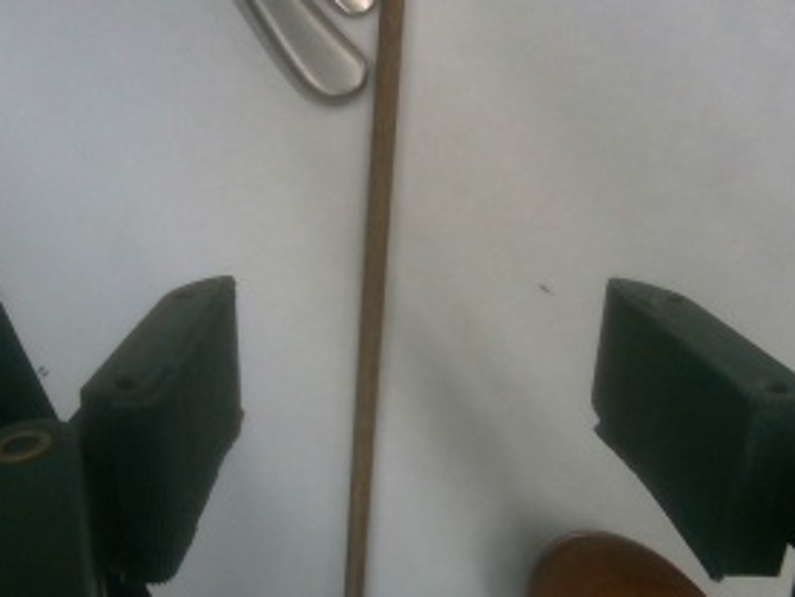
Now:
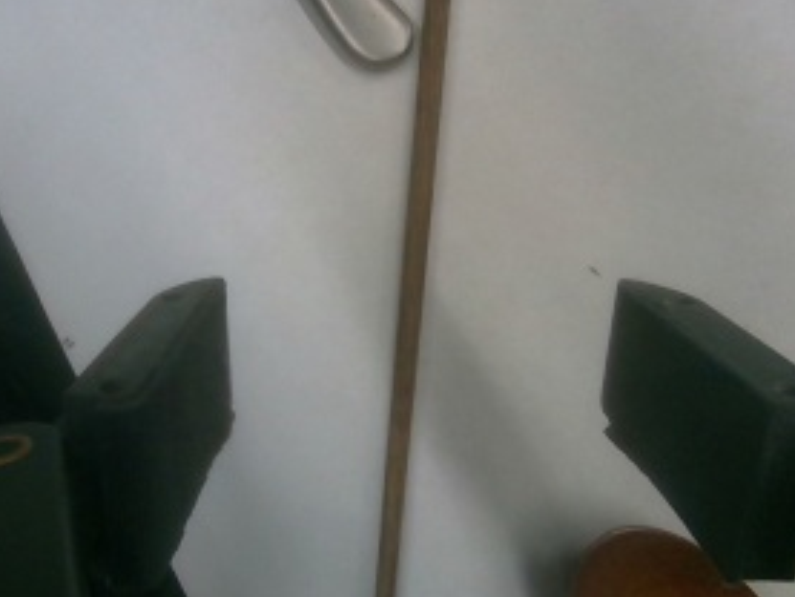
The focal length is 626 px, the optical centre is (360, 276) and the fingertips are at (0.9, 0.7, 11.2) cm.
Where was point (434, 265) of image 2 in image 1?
[393, 286]
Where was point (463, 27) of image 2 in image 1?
[414, 61]
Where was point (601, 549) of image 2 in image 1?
[554, 554]
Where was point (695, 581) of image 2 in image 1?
[648, 582]
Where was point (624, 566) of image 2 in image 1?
[577, 570]
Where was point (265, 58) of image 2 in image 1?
[229, 95]
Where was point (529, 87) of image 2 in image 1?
[479, 116]
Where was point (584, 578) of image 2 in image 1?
[538, 582]
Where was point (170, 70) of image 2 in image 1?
[139, 107]
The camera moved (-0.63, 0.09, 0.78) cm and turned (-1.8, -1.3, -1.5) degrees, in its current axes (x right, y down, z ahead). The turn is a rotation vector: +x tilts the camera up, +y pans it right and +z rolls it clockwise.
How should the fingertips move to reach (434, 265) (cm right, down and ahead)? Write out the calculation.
Same point in image 1: (393, 286)
Lens distortion: small
With the camera's turn undone = (393, 286) rotated by (1.8, 1.3, 1.5) degrees = (407, 267)
Shift in x = 407 - 434 = -27 px
Pixels from centre = 407 - 360 = 47 px
Depth = (focal length * move right - pixels from centre * move ahead) / shift = (626 * (-0.63) - 47 * 0.78) / (-27) = (-394.38 - 36.66) / (-27) = -431.04 / (-27) = 16.0 cm
Right of the camera = (x - centre x) * depth / focal length = (434 - 360) * 16.0 / 626 = 1.9 cm
Down from the camera = (y - centre y) * depth / focal length = (265 - 276) * 16.0 / 626 = -0.3 cm
From the fingertips = (right, down, depth) - fingertips = (1.9, -0.3, 16.0) - (0.9, 0.7, 11.2) = (1.0, -1.0, 4.8) cm
If I closed now, would that point be between the fingertips? no
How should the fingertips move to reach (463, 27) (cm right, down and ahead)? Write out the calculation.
Same point in image 1: (414, 61)
Lens distortion: small
With the camera's turn undone = (414, 61) rotated by (1.8, 1.3, 1.5) degrees = (435, 40)
Shift in x = 435 - 463 = -28 px
Pixels from centre = 435 - 360 = 75 px
Depth = (focal length * move right - pixels from centre * move ahead) / shift = (626 * (-0.63) - 75 * 0.78) / (-28) = (-394.38 - 58.5) / (-28) = -452.88 / (-28) = 16.2 cm
Right of the camera = (x - centre x) * depth / focal length = (463 - 360) * 16.2 / 626 = 2.7 cm
Down from the camera = (y - centre y) * depth / focal length = (27 - 276) * 16.2 / 626 = -6.4 cm
From the fingertips = (right, down, depth) - fingertips = (2.7, -6.4, 16.2) - (0.9, 0.7, 11.2) = (1.8, -7.1, 5.0) cm
If I closed now, would that point be between the fingertips? no
